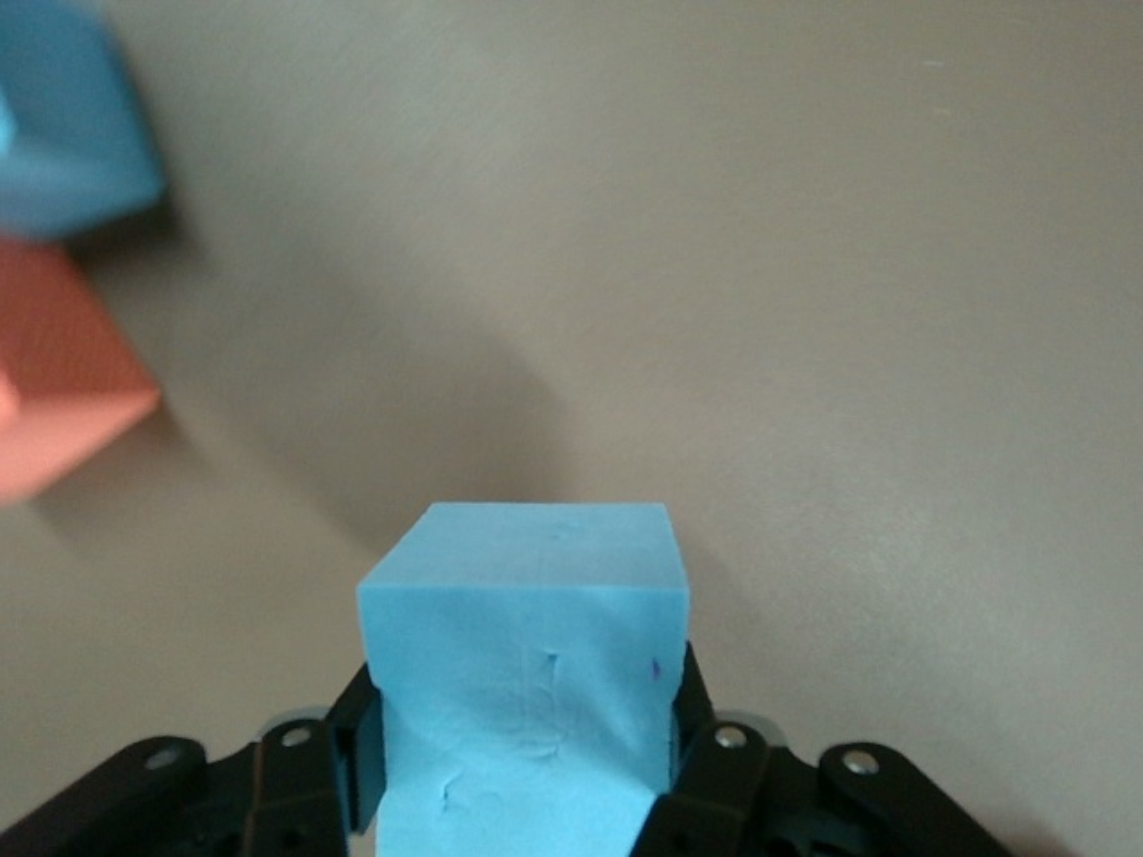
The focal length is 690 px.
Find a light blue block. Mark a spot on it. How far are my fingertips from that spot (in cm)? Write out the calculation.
Where the fingertips would meet: pixel (533, 697), depth ≈ 16.4 cm
Light blue block: pixel (525, 625), depth ≈ 12.7 cm
Ahead = object depth − fingertip depth = 12.7 − 16.4 = -3.7 cm
Right of the fingertips ≈ 0.1 cm
Down from the fingertips ≈ -2.7 cm
Straight-line distance = √(ahead² + right² + down²) = √((-3.7)² + 0.1² + (-2.7)²) = 4.6 cm
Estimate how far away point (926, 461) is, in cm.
23.8
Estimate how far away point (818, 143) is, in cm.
22.3
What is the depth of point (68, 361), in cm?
20.6
